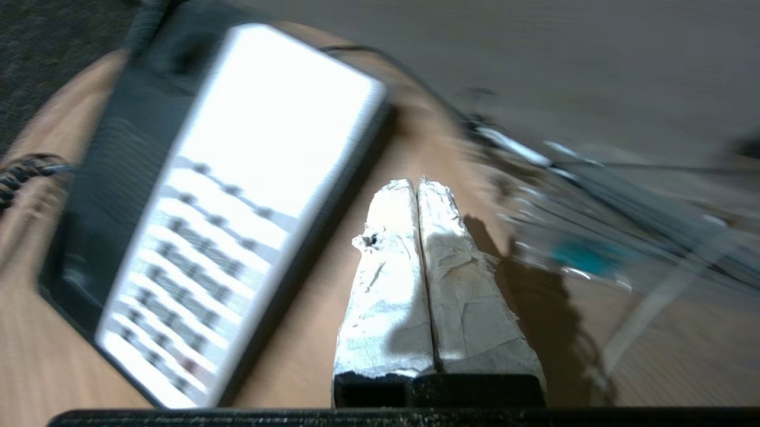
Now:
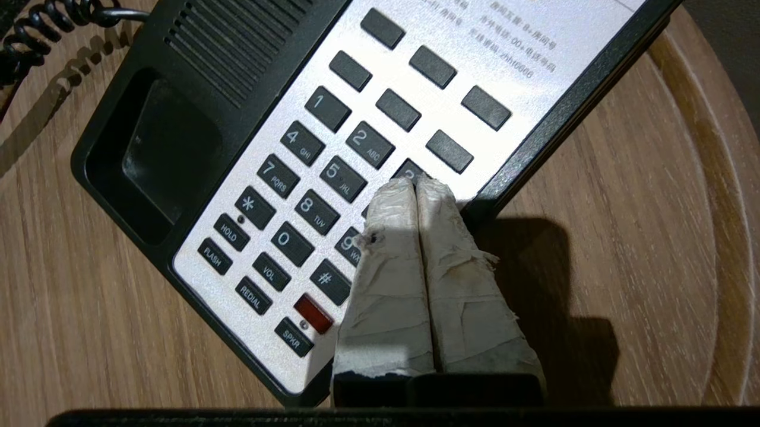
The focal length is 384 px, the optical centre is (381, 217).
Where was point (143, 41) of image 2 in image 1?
[69, 193]
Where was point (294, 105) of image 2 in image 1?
[161, 223]
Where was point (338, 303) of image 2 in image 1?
[204, 349]
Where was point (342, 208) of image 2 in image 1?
[197, 285]
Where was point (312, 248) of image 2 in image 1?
[184, 314]
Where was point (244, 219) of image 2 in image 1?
[143, 302]
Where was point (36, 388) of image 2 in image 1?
out of view
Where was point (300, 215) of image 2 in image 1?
[174, 294]
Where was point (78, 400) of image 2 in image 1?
out of view
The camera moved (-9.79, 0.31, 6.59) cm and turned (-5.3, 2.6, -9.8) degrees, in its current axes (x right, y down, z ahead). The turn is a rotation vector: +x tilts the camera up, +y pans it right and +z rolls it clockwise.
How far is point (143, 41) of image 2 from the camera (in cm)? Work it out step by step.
Match in image 1: (69, 193)
Lens distortion: small
Corrected for the turn = (69, 193) rotated by (5.3, -2.6, 9.8) degrees = (46, 98)
Shift in x = 46 - 143 = -97 px
Pixels from centre = 46 - 381 = -335 px
Depth = (focal length · move right - pixels from centre · move ahead) / shift = (384 · (-9.79) - (-335) · 6.59) / (-97) = (-3759.36 - (-2207.65)) / (-97) = -1551.71 / (-97) = 16.0 cm
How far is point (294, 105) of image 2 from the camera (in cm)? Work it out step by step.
Match in image 1: (161, 223)
Lens distortion: small
Corrected for the turn = (161, 223) rotated by (5.3, -2.6, 9.8) degrees = (141, 147)
Shift in x = 141 - 294 = -153 px
Pixels from centre = 141 - 381 = -240 px
Depth = (focal length · move right - pixels from centre · move ahead) / shift = (384 · (-9.79) - (-240) · 6.59) / (-153) = (-3759.36 - (-1581.6)) / (-153) = -2177.76 / (-153) = 14.2 cm
